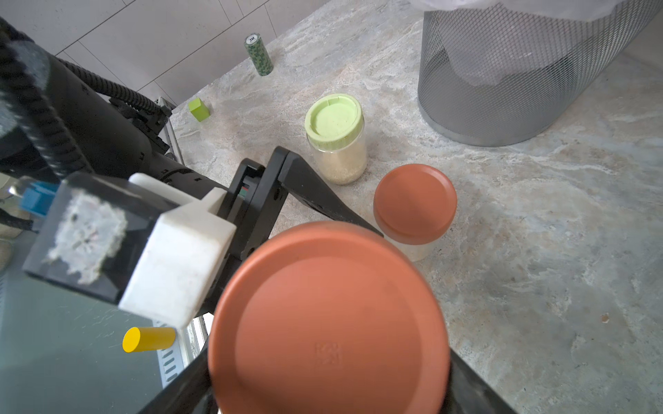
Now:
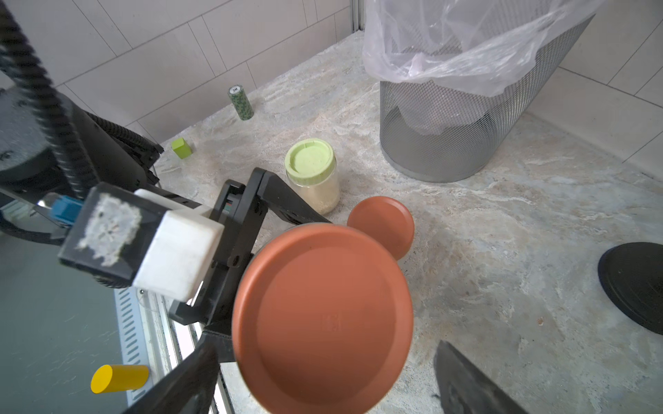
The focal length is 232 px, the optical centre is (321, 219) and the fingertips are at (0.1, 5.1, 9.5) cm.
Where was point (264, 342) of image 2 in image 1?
[245, 373]
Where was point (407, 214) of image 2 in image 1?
[448, 185]
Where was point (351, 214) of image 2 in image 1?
[379, 185]
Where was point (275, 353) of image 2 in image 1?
[258, 386]
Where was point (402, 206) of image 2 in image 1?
[441, 175]
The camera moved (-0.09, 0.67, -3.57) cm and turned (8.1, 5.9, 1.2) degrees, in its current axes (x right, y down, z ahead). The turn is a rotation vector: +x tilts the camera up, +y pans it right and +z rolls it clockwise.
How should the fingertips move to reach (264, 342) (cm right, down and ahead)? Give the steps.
Match in image 1: (245, 373)
Lens distortion: small
Without the rotation = (245, 373) rotated by (-8.1, -5.9, -1.2) degrees = (211, 436)
Shift in y = 436 - 342 = 94 px
Pixels from centre = 436 - 219 = 217 px
Depth = (focal length · move down - pixels from centre · move ahead) / shift = (232 · 0.67 - 217 · (-3.57)) / 94 = (155.44 - (-774.69)) / 94 = 930.13 / 94 = 9.9 cm
Right of the camera ≈ -2.4 cm
Down from the camera ≈ 4.9 cm
From the fingertips = (right, down, depth) - fingertips = (-2.4, 4.9, 9.9) - (0.1, 5.1, 9.5) = (-2.5, -0.2, 0.4) cm
If I closed now, would that point be between the fingertips? maybe
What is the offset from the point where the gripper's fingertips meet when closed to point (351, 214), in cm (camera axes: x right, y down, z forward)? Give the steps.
Match in image 1: (379, 185)
Lens distortion: small
Without the rotation = (379, 185) rotated by (-8.1, -5.9, -1.2) degrees = (353, 217)
Shift in y = 217 - 214 = 3 px, too small to triangulate
Depth by eye ≈ 30.7 cm
Right of the camera ≈ 4.0 cm
Down from the camera ≈ -0.5 cm
From the fingertips = (right, down, depth) - fingertips = (4.0, -0.5, 30.7) - (0.1, 5.1, 9.5) = (3.9, -5.6, 21.2) cm
If I closed now, would that point be between the fingertips? no
